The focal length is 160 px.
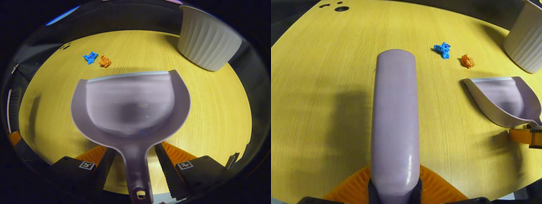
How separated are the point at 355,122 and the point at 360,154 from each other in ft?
0.191

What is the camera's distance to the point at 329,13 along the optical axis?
1.305ft

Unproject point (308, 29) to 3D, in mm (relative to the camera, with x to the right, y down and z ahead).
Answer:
(-280, -237, 338)

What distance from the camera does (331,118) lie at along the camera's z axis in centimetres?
22.6

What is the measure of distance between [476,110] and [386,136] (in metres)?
0.237

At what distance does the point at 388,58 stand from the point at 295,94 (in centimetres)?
21.1

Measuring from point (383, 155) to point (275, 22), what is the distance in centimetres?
67.7

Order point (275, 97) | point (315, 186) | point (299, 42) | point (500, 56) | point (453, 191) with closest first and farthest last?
point (453, 191) → point (315, 186) → point (275, 97) → point (299, 42) → point (500, 56)

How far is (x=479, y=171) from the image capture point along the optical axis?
0.732 feet

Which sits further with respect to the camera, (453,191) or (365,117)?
(365,117)

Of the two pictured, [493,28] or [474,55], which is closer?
[474,55]

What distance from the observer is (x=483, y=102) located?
0.913 ft

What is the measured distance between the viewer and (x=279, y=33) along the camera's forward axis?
378 millimetres

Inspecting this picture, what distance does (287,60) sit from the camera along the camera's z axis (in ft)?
0.878

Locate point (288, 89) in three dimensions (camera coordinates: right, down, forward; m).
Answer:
(-0.224, -0.026, 0.234)

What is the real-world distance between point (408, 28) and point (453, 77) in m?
0.216

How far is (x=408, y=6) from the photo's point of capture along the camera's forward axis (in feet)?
1.637

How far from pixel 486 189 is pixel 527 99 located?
0.911 feet

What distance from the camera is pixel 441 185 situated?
4.05 inches

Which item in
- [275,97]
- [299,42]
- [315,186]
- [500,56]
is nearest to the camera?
[315,186]

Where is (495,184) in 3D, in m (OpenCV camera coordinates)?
(0.167, 0.170, 0.213)

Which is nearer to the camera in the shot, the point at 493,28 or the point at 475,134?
the point at 475,134

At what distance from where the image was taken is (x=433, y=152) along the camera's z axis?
0.760 feet
